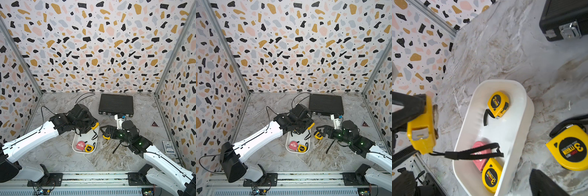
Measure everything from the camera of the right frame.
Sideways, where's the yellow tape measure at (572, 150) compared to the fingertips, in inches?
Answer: 6in right
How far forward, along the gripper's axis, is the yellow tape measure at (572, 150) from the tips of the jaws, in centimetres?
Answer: 8cm
